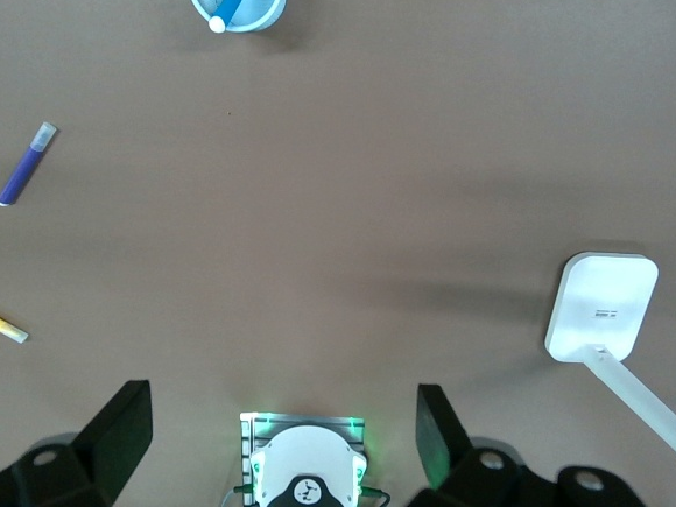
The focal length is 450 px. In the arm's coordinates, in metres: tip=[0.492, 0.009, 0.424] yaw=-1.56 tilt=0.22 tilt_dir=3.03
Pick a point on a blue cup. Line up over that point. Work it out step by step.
Blue cup: at (275, 6)
Going straight down, the gripper lands at: (316, 164)
Offset right in the image: about -0.033 m
Offset up in the image: about 0.168 m
Image right, in the arm's axes = (cos(yaw), sin(yaw)) = (cos(-1.56), sin(-1.56)) = (0.011, -1.000)
Image up, in the arm's axes = (-sin(yaw), cos(yaw)) = (1.000, 0.011)
Move = offset right * image right + offset up * image up = -0.033 * (0.011, -1.000) + 0.168 * (1.000, 0.011) = (0.168, 0.035) m
Goal = tip + move = (0.492, 0.009) + (0.168, 0.035) = (0.660, 0.044) m
Distance to move = sqrt(0.168^2 + 0.035^2) = 0.172 m
Lined up before the move (within 0.02 m)? 0.172 >= 0.02, so no
